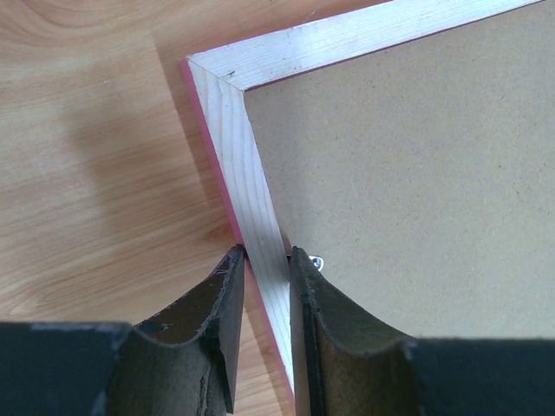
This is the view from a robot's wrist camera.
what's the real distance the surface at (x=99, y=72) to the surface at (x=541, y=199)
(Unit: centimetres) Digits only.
21.9
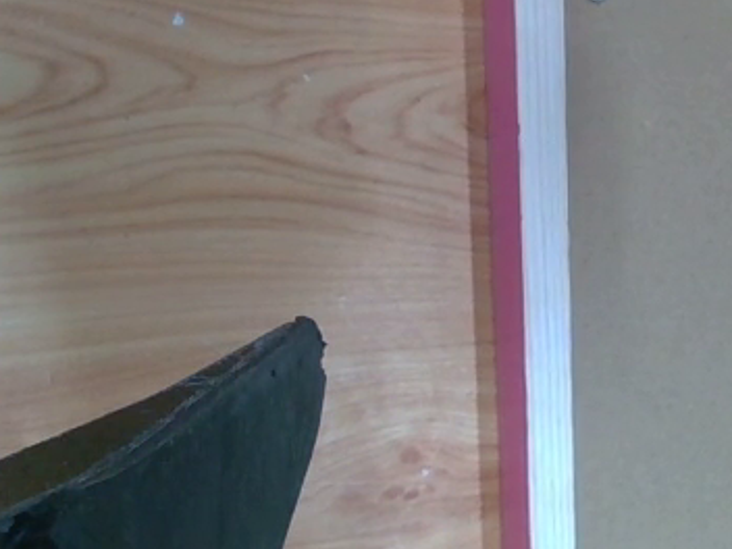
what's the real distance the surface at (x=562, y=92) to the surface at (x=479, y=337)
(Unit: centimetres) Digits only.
7.3
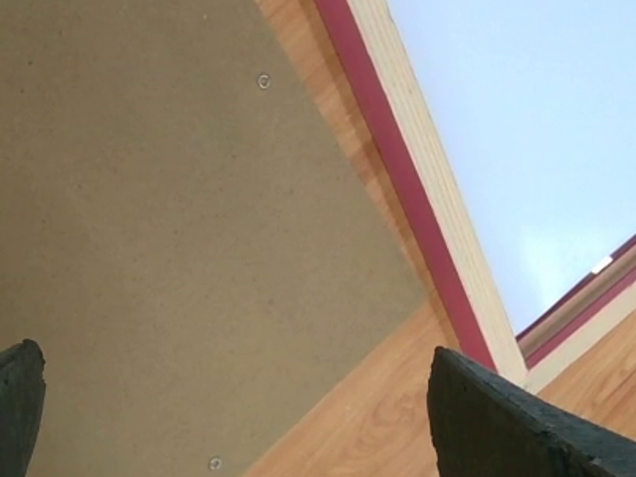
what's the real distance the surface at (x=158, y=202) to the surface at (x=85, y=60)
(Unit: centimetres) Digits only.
5.1
